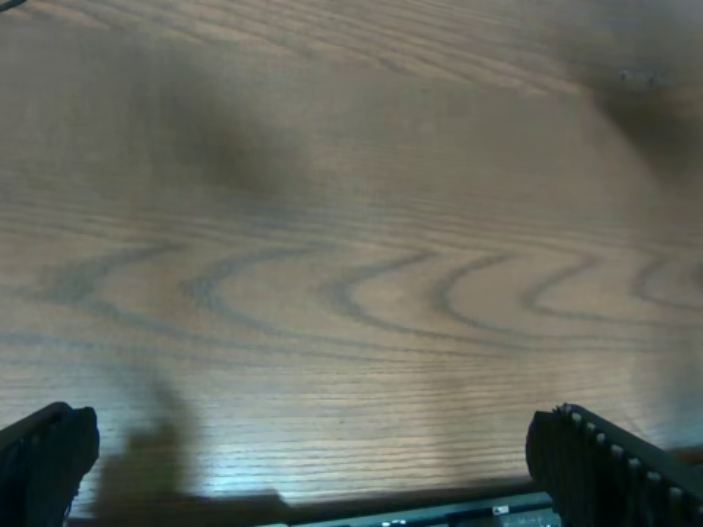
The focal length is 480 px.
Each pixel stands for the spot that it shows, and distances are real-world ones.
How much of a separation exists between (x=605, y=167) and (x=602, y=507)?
0.538 metres

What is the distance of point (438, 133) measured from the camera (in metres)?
0.468

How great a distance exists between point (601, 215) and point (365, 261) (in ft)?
0.904

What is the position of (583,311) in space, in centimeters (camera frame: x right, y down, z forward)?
(22.7, 4.7, 48.5)

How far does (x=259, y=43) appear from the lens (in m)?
0.422

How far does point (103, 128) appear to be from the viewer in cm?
35.9

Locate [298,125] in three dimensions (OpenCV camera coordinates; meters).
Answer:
(-0.048, -0.122, 0.418)

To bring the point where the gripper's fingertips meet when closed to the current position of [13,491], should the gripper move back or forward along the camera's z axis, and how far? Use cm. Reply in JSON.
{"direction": "back", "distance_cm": 3.1}

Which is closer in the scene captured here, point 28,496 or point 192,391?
point 28,496

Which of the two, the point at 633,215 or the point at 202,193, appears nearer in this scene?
the point at 202,193

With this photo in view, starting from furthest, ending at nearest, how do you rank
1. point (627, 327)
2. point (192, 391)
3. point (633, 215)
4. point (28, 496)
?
point (633, 215) > point (627, 327) > point (192, 391) > point (28, 496)

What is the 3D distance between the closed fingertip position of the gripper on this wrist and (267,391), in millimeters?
282

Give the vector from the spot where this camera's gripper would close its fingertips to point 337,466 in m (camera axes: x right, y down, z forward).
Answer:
(-0.004, 0.125, 0.276)

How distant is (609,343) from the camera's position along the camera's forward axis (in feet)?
1.601

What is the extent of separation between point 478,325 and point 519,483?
0.459 ft

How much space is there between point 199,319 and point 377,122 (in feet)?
0.791

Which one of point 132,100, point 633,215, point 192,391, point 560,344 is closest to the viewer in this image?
point 192,391

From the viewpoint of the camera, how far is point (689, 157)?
1.920 feet

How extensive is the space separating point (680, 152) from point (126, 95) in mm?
604

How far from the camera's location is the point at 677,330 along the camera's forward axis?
0.522 metres

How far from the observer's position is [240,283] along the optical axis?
1.224 feet

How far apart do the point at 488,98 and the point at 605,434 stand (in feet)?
1.544

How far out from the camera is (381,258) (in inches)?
16.53

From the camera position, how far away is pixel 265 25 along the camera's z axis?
1.402ft

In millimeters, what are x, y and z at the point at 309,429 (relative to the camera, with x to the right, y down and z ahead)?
(-33, 130, 369)

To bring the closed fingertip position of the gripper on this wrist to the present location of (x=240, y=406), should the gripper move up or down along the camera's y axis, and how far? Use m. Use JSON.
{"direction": "down", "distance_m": 0.074}

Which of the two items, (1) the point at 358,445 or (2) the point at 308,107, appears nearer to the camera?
(1) the point at 358,445
